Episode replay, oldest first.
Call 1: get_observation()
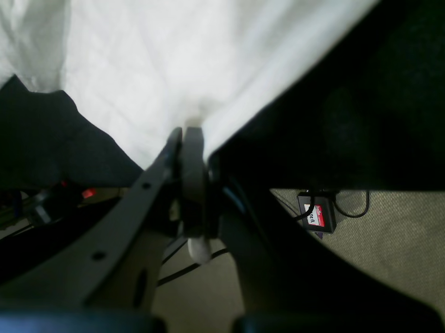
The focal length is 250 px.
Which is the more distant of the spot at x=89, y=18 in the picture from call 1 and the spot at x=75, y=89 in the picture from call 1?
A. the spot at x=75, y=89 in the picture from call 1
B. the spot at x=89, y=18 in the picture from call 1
A
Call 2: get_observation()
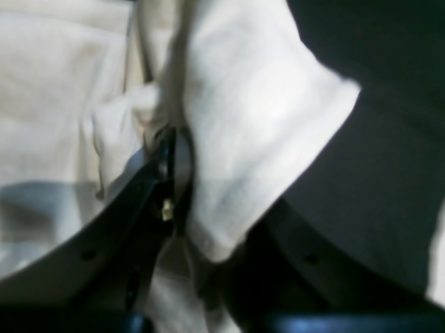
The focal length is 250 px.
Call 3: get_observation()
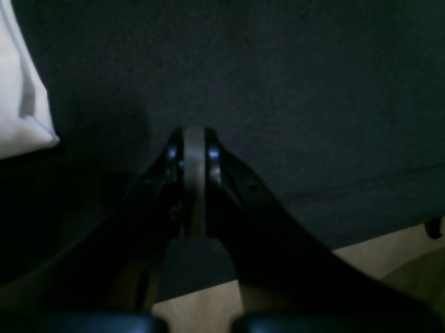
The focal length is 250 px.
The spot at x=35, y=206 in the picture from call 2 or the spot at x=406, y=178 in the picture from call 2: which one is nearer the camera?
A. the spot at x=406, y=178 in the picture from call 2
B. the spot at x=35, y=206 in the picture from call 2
B
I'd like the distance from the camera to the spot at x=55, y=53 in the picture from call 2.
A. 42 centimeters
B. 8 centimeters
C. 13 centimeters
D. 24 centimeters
C
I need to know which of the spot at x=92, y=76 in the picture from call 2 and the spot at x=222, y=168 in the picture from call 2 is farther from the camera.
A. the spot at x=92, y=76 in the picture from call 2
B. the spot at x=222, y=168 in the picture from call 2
A
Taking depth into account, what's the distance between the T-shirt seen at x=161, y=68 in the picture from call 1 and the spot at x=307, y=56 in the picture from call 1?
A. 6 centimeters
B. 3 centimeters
A
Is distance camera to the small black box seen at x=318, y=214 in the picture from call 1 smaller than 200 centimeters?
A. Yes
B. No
A
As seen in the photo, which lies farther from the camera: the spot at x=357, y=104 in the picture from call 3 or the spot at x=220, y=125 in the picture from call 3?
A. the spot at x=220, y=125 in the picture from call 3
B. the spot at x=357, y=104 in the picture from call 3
B
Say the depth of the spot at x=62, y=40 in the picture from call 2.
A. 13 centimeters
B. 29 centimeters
A
